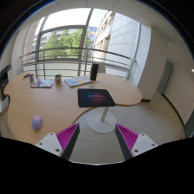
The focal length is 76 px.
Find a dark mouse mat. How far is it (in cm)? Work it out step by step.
Pixel: (96, 97)
Opposite edges: (78, 97), (111, 97)
Size in pixels = 111 - 78 = 33 px
Physical size ≈ 28.6 cm
Depth = focal length × physical size / size in pixels = 76 × 28.6 / 33 = 65.9 cm
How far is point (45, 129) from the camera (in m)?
0.312
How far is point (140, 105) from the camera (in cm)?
201.7
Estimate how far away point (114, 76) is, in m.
1.230
